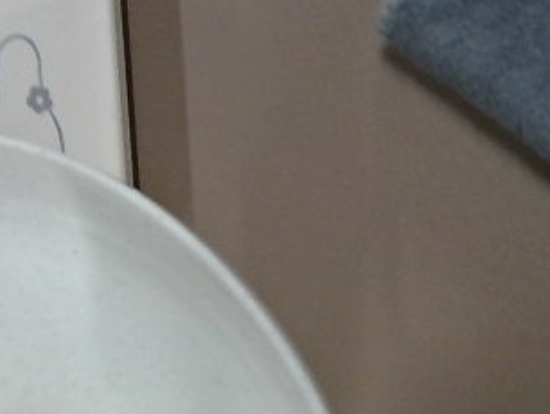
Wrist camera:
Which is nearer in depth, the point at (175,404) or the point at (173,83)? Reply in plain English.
The point at (175,404) is in front.
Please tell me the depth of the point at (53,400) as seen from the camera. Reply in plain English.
It's 197 mm away.
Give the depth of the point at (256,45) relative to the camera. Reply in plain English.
Estimated at 268 mm.
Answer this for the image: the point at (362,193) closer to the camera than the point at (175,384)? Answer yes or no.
No
